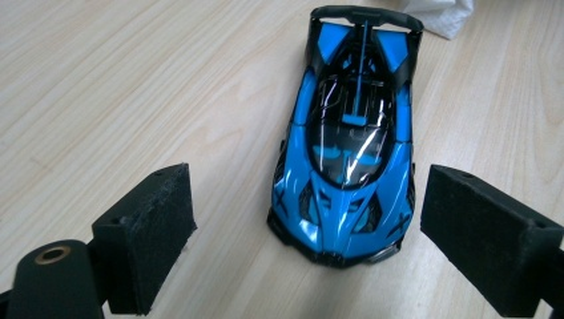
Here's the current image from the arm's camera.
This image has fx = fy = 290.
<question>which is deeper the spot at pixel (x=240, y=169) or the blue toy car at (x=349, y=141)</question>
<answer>the spot at pixel (x=240, y=169)</answer>
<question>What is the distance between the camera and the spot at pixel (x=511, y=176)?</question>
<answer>approx. 6.3 inches</answer>
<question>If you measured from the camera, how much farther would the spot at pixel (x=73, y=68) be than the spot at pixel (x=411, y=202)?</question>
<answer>approx. 2.7 inches</answer>
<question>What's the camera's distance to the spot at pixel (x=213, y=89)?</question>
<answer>approx. 7.6 inches</answer>
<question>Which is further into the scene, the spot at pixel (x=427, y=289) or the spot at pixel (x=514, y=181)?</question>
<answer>the spot at pixel (x=514, y=181)</answer>
